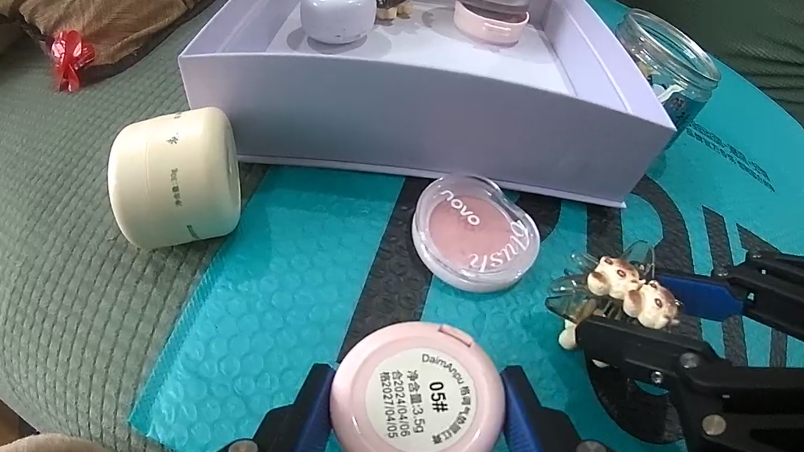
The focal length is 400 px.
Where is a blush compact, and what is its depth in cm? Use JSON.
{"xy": [474, 234], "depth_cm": 17.0}
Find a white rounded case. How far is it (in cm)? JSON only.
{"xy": [339, 12], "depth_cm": 21.0}
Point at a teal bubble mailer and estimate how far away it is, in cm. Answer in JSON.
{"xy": [275, 318], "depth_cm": 14.8}
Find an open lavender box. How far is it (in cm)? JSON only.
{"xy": [423, 135], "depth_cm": 16.6}
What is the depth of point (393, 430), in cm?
9.7
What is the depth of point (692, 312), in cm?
16.8
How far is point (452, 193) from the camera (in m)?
0.178
